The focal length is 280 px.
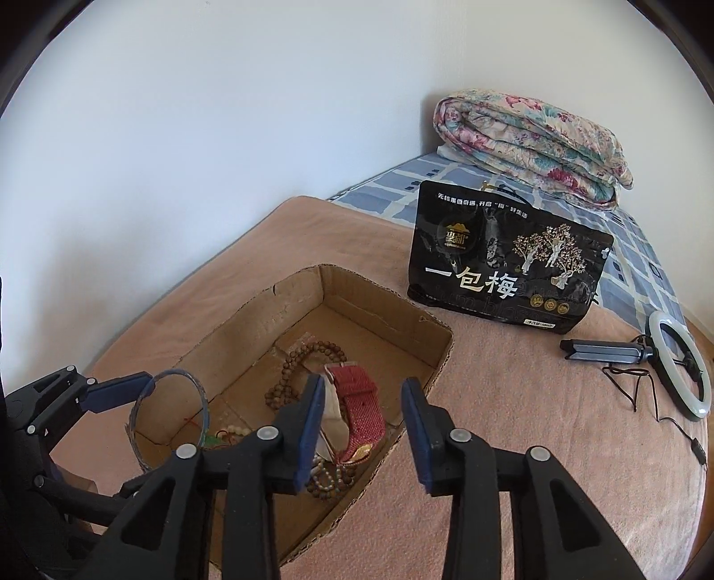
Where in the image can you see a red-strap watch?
(357, 411)

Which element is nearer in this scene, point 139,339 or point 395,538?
point 395,538

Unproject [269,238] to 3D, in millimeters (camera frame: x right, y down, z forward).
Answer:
(-150, -119, 430)

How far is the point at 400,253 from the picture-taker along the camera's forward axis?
1.314 feet

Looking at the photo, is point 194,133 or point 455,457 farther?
point 194,133

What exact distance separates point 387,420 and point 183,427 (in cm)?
19.9

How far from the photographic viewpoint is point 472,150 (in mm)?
770

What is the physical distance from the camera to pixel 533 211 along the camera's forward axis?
223 millimetres

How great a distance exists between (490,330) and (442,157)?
32.31 inches

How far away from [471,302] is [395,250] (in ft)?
0.486

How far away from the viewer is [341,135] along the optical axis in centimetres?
53.7

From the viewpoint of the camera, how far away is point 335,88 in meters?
0.445

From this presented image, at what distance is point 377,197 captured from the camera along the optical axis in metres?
0.586

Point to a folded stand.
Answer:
[678, 370]

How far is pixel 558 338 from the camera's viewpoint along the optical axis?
0.960ft

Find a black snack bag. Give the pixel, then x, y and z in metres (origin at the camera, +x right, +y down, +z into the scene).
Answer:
[504,268], at (0.161, -0.046, 0.273)

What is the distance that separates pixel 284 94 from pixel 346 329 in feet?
1.410

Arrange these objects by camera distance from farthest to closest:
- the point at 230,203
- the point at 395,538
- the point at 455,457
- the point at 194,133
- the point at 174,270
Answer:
the point at 230,203
the point at 174,270
the point at 194,133
the point at 395,538
the point at 455,457

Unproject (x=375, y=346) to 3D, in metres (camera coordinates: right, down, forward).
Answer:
(0.016, 0.038, 0.285)

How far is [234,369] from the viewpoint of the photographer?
251 mm
